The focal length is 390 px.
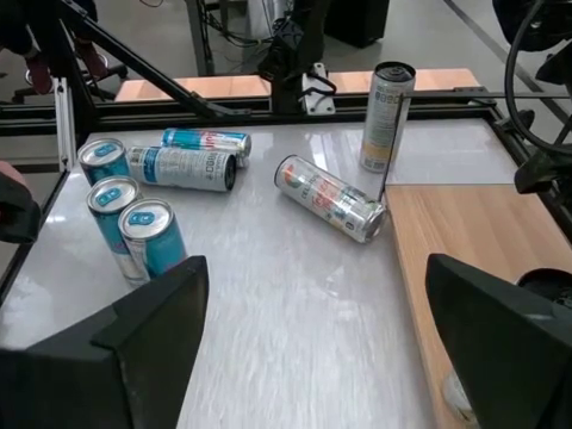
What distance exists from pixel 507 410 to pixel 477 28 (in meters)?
3.41

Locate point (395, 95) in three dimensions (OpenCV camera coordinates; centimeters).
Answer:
(14.2, -15.5, 50.7)

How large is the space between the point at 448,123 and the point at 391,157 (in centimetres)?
19.5

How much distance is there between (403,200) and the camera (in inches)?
19.80

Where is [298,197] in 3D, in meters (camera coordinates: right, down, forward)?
(0.017, -0.023, 0.524)

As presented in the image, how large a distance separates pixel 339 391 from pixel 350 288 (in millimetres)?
121

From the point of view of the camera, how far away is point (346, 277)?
47.7 cm

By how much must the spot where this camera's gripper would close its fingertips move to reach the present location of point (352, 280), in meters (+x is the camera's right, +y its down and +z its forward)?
(0.071, 0.062, 0.365)

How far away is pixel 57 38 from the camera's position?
570 mm

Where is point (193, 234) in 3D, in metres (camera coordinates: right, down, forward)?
(-0.126, 0.027, 0.527)

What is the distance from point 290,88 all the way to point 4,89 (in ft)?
8.08

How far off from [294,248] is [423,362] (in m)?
0.21

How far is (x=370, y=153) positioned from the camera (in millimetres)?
584

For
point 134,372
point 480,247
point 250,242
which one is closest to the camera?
point 134,372

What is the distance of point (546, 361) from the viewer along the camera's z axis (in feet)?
0.21

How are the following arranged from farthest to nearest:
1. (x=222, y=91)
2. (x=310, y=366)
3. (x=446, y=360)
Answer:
(x=222, y=91)
(x=310, y=366)
(x=446, y=360)

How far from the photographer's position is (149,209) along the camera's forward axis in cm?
37.7

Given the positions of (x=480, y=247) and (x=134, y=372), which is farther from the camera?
(x=480, y=247)

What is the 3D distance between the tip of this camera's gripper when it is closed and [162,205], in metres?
0.30

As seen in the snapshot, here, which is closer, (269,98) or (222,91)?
(269,98)

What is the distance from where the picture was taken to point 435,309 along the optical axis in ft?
0.34

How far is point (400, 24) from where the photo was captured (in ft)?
9.75

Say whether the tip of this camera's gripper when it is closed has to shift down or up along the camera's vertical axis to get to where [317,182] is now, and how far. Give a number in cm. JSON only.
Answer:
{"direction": "up", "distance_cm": 6.0}

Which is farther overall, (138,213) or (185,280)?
(138,213)

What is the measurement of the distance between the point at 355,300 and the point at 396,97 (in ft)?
0.88

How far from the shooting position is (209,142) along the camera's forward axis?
0.58 m

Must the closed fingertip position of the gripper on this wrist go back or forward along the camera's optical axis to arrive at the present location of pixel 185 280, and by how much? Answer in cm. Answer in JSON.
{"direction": "back", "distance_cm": 2.1}
